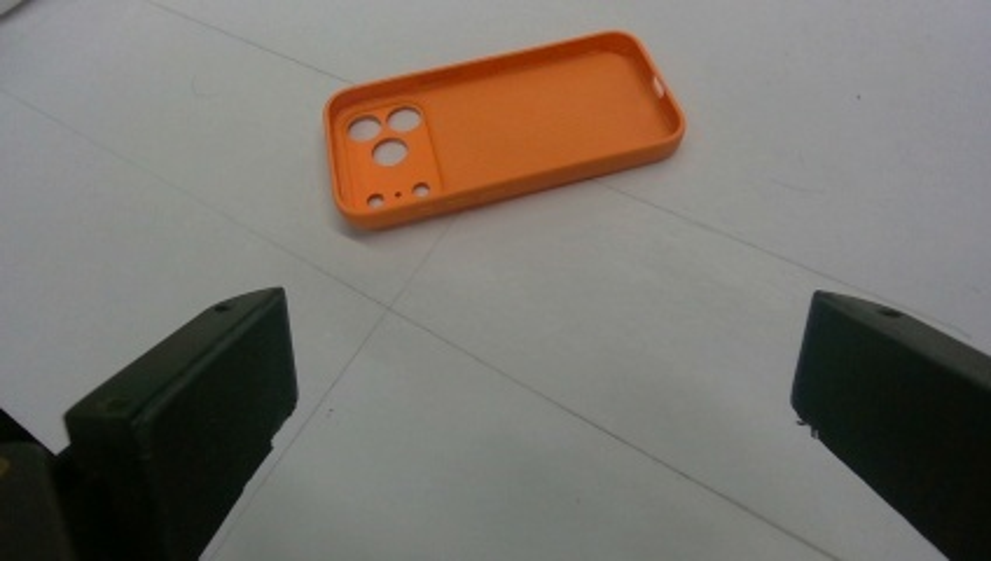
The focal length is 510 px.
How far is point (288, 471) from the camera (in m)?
0.18
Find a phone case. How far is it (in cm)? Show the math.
Pixel: (503, 122)
Edges: (330, 167), (666, 86)
Size in the image = √((666 - 330)² + (167 - 86)²) = 346 px
Physical size ≈ 15.9 cm
Distance = focal length × physical size / size in the image = 510 × 15.9 / 346 = 23.4 cm
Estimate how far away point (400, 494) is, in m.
0.17
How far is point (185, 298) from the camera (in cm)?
21.2
